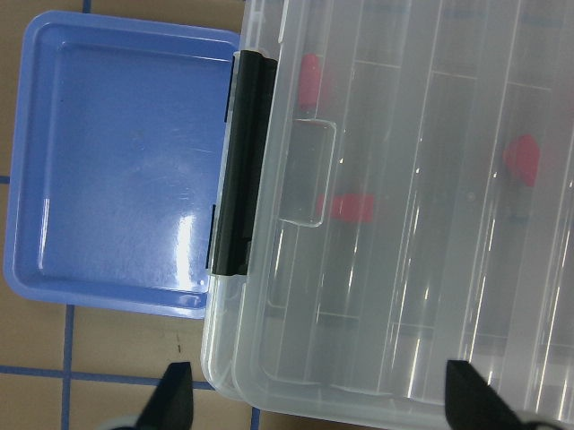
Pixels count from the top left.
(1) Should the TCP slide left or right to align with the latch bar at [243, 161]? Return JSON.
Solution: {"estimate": "left"}
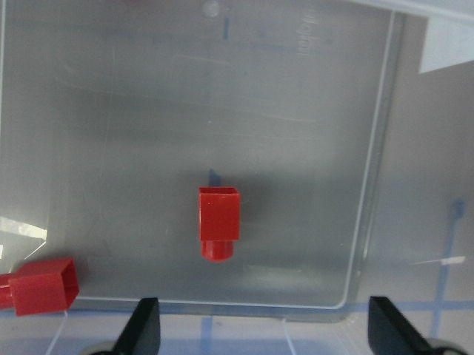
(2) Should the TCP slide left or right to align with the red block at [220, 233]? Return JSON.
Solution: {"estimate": "left"}
